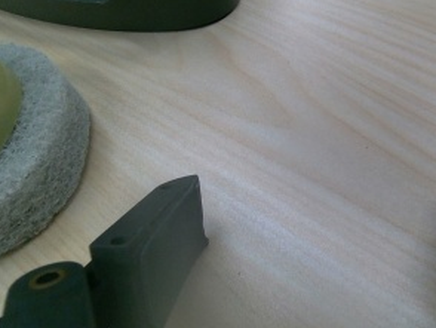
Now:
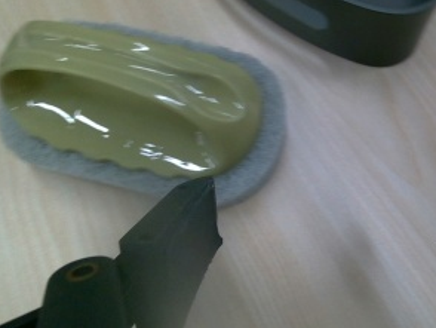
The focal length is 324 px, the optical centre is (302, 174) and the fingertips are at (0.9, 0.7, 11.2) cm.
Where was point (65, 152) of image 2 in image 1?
out of view
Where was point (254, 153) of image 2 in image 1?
[12, 147]
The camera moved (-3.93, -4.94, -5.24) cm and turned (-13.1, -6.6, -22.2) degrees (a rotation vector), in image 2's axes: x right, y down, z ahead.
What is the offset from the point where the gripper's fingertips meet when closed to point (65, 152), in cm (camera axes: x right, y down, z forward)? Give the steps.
Same point in image 1: out of view, so can't triangulate
Depth by eye ≈ 14.4 cm
Right of the camera = (x - centre x) * depth / focal length = (65 - 302) * 14.4 / 324 = -10.5 cm
Down from the camera = (y - centre y) * depth / focal length = (152 - 174) * 14.4 / 324 = -1.0 cm
Offset = (right, down, depth) - fingertips = (-10.5, -1.0, 14.4) - (0.9, 0.7, 11.2) = (-11.4, -1.7, 3.2) cm
Between the fingers? no
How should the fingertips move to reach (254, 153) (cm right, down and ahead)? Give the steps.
Same point in image 1: (12, 147)
Lens distortion: small
With the camera's turn undone = (12, 147) rotated by (13.1, 6.6, 22.2) degrees = (97, -25)
Parallax in y = -25 - 153 = -178 px
Pixels from centre = -25 - 174 = -199 px
Depth = (focal length * move down - pixels from centre * move ahead) / parallax = (324 * (-4.94) - (-199) * (-5.24)) / (-178) = (-1600.56 - 1042.76) / (-178) = -2643.32 / (-178) = 14.9 cm
Right of the camera = (x - centre x) * depth / focal length = (254 - 302) * 14.9 / 324 = -2.2 cm
Down from the camera = (y - centre y) * depth / focal length = (153 - 174) * 14.9 / 324 = -1.0 cm
Offset = (right, down, depth) - fingertips = (-2.2, -1.0, 14.9) - (0.9, 0.7, 11.2) = (-3.1, -1.7, 3.7) cm
Between the fingers? no
